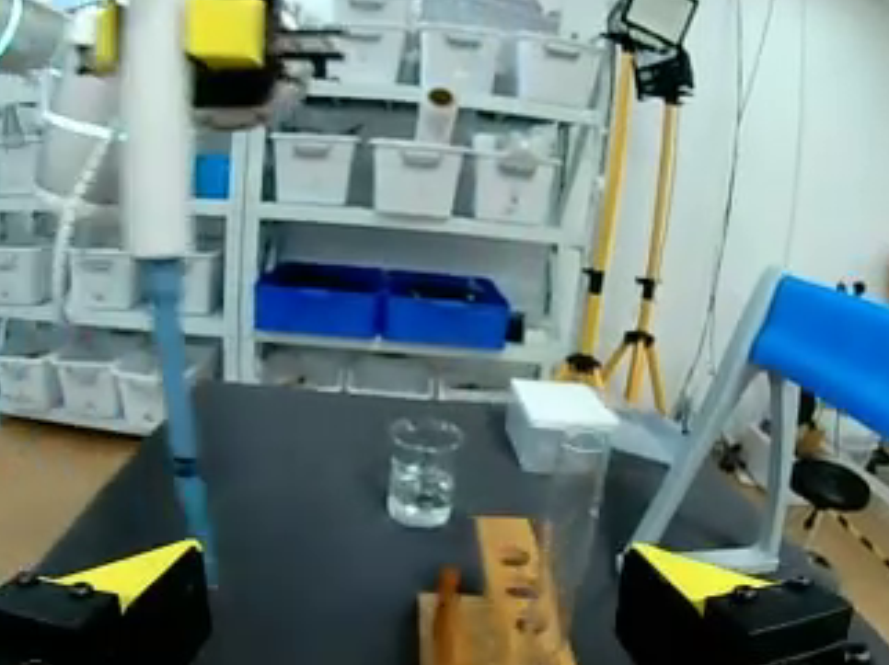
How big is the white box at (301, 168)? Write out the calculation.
Physical size ≈ 24.8 cm
Edges: (275, 167), (350, 171)
Size in pixels = √((350 − 275)² + (171 − 167)²) = 75 px
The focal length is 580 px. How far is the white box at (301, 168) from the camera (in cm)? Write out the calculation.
Depth = focal length × physical size ÷ size in pixels = 580 × 24.8 ÷ 75 = 191.8 cm
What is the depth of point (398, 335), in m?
1.906
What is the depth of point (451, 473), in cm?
50.8
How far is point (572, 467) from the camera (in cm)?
21.1
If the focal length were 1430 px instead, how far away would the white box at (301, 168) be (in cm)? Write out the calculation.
Depth = focal length × physical size ÷ size in pixels = 1430 × 24.8 ÷ 75 = 472.9 cm
